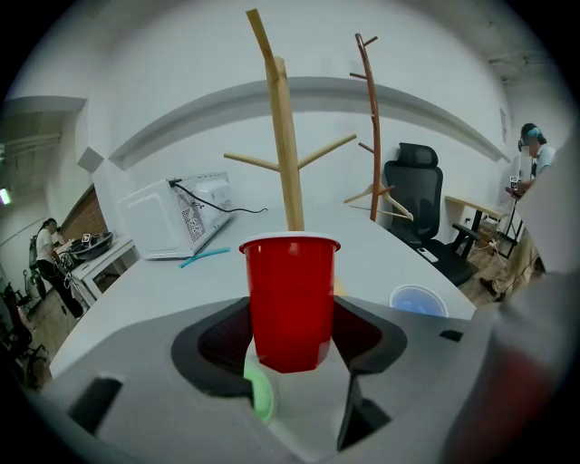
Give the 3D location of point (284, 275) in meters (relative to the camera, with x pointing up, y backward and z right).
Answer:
(-0.030, -0.084, -0.003)

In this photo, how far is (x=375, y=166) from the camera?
0.577 m

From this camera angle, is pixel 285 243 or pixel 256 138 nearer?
pixel 285 243

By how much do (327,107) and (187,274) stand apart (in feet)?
3.547

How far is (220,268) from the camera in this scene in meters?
0.338

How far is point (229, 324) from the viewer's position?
0.071 metres

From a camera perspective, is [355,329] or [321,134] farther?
[321,134]

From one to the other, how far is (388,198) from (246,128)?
913 mm

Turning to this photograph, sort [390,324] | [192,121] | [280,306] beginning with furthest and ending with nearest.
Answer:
1. [192,121]
2. [280,306]
3. [390,324]

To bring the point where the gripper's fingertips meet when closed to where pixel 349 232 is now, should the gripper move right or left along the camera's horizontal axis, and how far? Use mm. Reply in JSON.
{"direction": "right", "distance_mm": 194}

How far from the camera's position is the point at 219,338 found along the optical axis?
0.062 meters

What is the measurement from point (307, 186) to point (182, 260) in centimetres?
77.7

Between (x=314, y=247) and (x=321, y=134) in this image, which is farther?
(x=321, y=134)

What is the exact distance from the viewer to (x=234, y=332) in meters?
0.075

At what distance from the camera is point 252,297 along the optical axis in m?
0.094

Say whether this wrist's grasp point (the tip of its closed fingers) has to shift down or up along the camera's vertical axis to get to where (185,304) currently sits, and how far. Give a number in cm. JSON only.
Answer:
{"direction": "down", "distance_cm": 10.8}

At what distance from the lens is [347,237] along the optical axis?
405mm

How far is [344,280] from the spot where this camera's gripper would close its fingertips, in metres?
0.188

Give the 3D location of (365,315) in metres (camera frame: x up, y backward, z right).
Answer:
(-0.053, -0.069, 0.047)

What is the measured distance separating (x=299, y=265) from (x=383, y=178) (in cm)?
105.5

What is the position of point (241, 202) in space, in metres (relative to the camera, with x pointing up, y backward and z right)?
(0.182, -0.892, -0.322)

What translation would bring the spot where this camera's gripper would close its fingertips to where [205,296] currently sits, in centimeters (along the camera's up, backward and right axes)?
(-9.3, -14.1, -18.9)

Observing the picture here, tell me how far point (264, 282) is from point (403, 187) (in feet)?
3.610

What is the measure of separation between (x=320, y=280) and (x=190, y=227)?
1.437 ft

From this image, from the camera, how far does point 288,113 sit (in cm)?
10.9

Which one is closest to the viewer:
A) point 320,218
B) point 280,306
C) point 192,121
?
point 280,306

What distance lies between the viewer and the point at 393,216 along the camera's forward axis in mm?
793
